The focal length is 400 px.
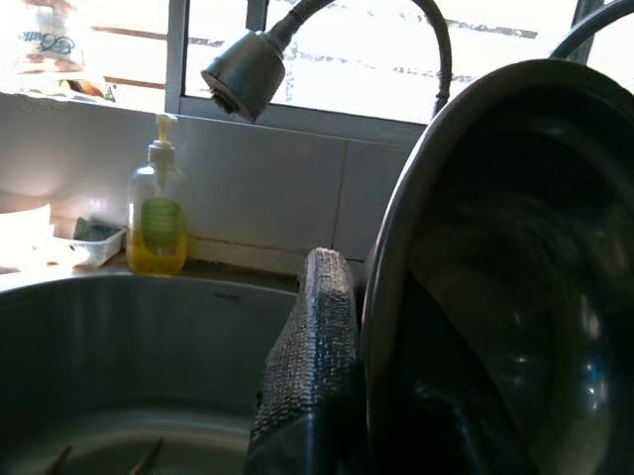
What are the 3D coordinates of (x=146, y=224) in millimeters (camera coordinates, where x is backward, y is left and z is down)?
(-470, 203, -8)

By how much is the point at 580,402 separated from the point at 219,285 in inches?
16.31

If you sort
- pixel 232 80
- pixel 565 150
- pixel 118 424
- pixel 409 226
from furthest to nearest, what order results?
pixel 118 424 > pixel 232 80 > pixel 565 150 > pixel 409 226

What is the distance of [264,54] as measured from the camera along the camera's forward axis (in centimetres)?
27.8

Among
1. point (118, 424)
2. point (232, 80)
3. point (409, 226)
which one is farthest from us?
point (118, 424)

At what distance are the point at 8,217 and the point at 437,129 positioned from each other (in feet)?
1.794

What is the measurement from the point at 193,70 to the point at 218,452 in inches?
20.75

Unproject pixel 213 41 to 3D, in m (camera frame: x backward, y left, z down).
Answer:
(-0.599, 0.158, -0.283)

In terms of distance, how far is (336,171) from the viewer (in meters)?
0.521

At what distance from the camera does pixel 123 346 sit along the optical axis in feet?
1.558

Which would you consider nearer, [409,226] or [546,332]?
[409,226]

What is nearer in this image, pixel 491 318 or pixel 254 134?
pixel 491 318

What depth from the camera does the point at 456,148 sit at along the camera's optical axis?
2.89 inches

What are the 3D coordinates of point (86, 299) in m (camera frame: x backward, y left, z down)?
(-0.453, 0.264, 0.078)

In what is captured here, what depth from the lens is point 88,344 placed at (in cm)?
45.4

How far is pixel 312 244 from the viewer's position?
0.537 meters

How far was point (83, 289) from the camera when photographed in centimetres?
45.1

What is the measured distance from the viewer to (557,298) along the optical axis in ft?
0.454

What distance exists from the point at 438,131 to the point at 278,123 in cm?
52.6

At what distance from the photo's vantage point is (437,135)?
0.071 m

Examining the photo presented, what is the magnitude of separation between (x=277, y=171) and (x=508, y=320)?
0.419 metres

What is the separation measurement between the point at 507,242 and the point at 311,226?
40.5 centimetres

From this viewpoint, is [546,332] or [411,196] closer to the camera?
[411,196]
